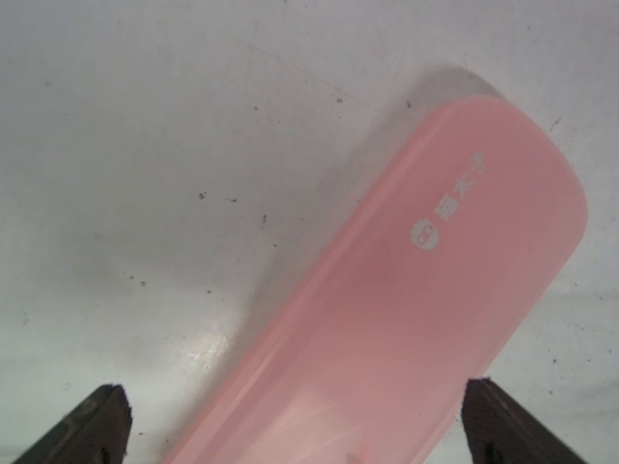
left-right and up-down from the tool axis to the pink case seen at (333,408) ... Right by 2 cm, down by 5 cm
the pink case depth along approach from the fingertips ... 3 cm
